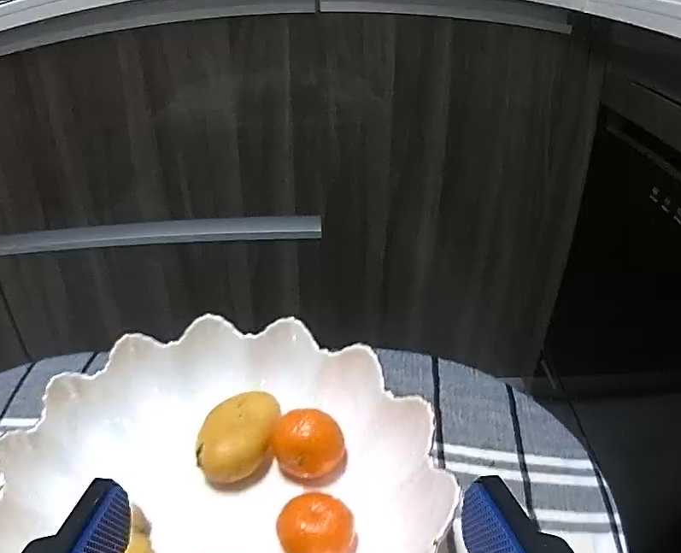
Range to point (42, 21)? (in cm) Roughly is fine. About 60 cm
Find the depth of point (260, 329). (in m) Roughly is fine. About 0.90 m
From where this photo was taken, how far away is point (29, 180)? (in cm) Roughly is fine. About 72 cm
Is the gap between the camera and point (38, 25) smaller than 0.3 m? No
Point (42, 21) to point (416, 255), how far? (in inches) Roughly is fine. About 27 in
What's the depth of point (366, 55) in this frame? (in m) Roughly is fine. About 0.67 m
